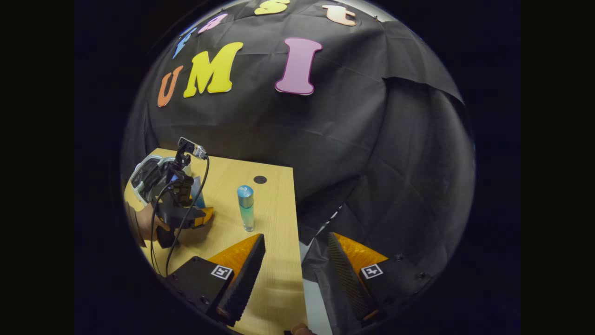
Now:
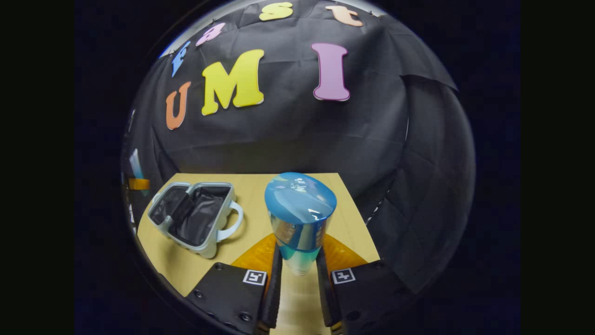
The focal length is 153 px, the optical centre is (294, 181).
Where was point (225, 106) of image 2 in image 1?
[201, 91]
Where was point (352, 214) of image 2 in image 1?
[284, 208]
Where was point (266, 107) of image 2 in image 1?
[232, 95]
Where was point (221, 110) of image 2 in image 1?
[197, 95]
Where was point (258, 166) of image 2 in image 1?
[218, 150]
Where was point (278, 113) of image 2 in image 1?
[242, 102]
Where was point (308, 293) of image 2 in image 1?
hidden
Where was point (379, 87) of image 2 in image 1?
[353, 87]
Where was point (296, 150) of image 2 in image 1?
[253, 139]
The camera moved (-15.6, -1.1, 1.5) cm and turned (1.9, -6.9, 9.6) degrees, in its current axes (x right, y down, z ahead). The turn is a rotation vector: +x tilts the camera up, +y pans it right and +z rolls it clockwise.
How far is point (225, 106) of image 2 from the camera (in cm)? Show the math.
In image 1: (201, 91)
Lens distortion: too large to triangulate
Estimated depth ≈ 58.2 cm
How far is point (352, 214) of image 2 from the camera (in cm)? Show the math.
In image 1: (284, 208)
Lens distortion: too large to triangulate
Estimated depth ≈ 50.0 cm
